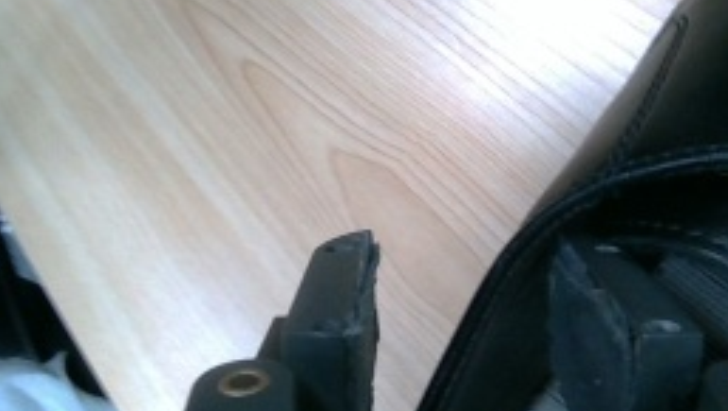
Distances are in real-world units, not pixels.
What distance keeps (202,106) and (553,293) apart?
19.5 centimetres

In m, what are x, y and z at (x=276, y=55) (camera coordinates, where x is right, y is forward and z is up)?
(-0.033, 0.247, 0.058)

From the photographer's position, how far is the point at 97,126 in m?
0.279

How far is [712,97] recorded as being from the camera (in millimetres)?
88

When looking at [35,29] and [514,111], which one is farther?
[35,29]

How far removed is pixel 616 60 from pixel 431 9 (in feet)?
0.223

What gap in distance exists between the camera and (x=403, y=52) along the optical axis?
223 millimetres

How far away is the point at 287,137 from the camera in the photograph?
0.235m

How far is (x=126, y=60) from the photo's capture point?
28.1 centimetres

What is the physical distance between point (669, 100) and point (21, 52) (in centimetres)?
31.0

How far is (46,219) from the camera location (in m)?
0.277

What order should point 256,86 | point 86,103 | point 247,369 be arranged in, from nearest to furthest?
point 247,369 → point 256,86 → point 86,103

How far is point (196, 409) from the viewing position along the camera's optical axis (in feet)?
0.214

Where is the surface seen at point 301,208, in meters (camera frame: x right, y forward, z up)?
(-0.022, 0.224, -0.001)

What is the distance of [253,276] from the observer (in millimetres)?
225

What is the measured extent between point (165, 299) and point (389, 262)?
92 millimetres

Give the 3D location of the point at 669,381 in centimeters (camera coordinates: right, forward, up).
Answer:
(3.6, 6.8, -2.1)

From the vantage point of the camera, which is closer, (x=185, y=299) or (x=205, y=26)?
(x=185, y=299)

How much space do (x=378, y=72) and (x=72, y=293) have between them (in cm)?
15.4

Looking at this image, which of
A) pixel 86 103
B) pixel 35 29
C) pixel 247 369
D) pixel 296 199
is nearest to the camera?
pixel 247 369

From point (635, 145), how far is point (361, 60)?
15.3 cm

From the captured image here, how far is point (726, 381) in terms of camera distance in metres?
0.064

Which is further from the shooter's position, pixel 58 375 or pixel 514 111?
pixel 58 375
